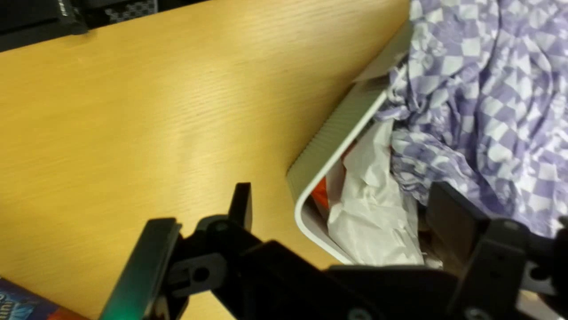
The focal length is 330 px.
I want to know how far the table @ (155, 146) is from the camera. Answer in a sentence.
The camera is separated from the table @ (155, 146) by 16.5 inches.
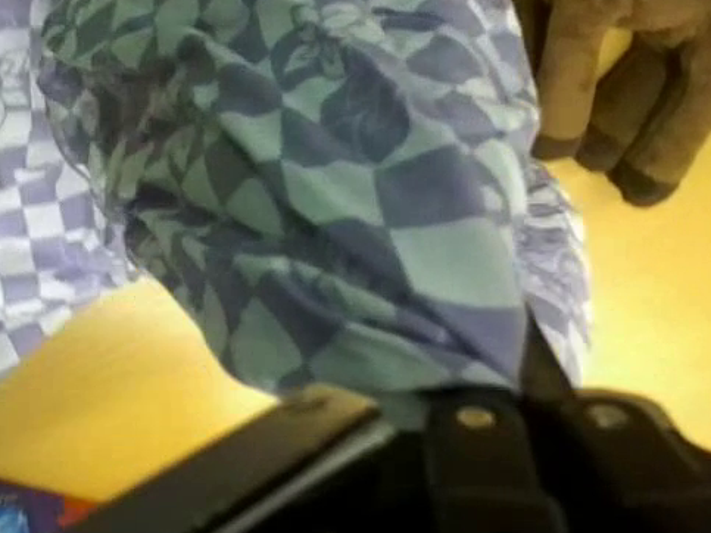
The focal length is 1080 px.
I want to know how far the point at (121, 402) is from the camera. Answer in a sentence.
The camera is separated from the point at (121, 402) by 20.1 inches.
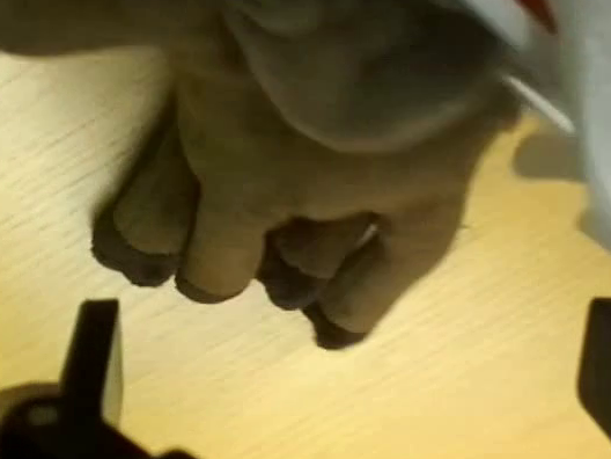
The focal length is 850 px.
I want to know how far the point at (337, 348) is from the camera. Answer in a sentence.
The camera is separated from the point at (337, 348) by 13.2 inches.
